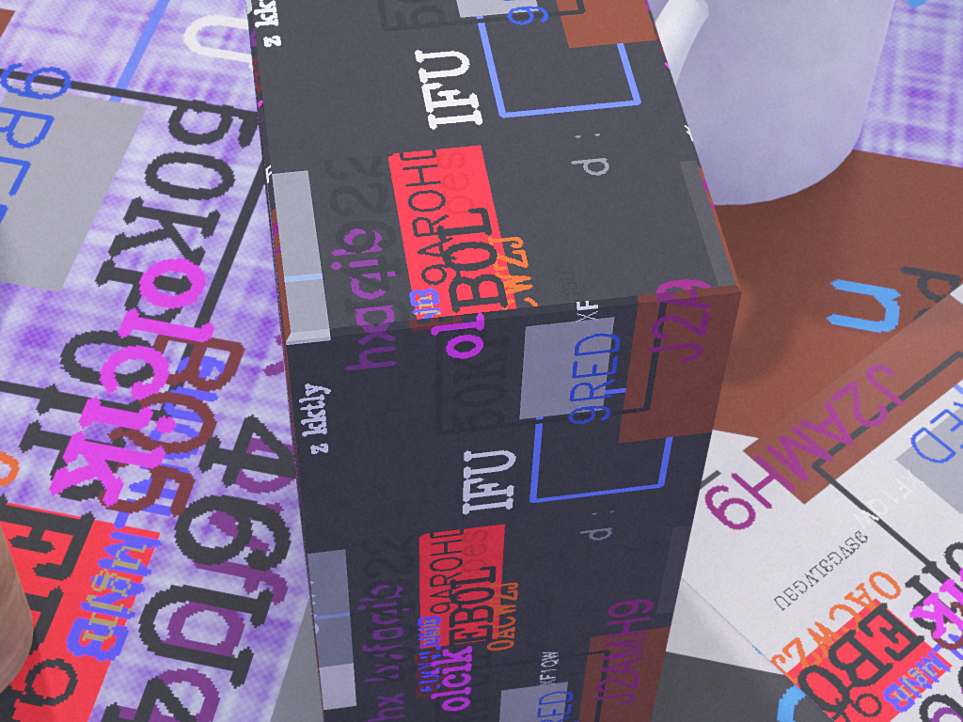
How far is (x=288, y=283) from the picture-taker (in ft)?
0.830

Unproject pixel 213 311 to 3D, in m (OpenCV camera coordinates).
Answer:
(-0.067, -0.012, 0.450)

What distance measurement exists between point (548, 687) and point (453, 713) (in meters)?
0.019

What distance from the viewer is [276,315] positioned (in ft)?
1.476

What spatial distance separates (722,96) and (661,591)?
168 millimetres

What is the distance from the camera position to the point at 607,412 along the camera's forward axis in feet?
0.896

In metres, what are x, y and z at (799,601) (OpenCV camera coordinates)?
(0.071, 0.054, 0.402)

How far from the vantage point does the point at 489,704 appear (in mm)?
343

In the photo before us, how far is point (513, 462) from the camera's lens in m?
0.280

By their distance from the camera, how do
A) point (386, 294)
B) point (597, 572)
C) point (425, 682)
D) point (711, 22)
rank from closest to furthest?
point (386, 294) → point (597, 572) → point (425, 682) → point (711, 22)

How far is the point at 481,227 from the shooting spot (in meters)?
0.260

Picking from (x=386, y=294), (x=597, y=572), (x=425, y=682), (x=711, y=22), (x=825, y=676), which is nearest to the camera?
(x=386, y=294)

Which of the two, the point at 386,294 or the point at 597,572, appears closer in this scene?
the point at 386,294

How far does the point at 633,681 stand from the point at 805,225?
170mm

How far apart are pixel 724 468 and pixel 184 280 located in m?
0.145

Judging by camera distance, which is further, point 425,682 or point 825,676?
point 825,676

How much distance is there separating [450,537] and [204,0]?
27.5 cm

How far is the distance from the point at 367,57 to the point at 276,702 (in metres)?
0.160

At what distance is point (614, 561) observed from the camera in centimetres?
30.9

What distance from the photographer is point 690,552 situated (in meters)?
0.409

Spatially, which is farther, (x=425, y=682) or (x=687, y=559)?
(x=687, y=559)

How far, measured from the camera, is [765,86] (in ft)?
1.454

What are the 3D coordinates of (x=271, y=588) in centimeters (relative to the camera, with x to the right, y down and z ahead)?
(-4.7, 5.1, 40.1)
